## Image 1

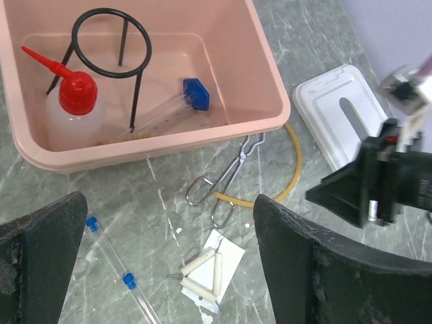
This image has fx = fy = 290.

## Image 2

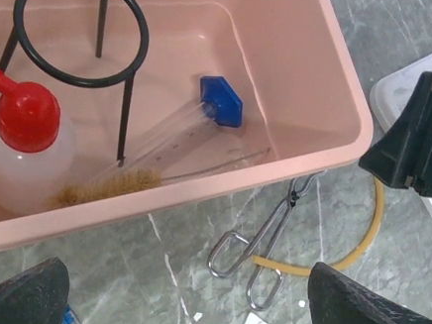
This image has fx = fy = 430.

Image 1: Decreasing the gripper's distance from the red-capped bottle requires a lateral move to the left.
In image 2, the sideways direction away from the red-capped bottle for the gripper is right.
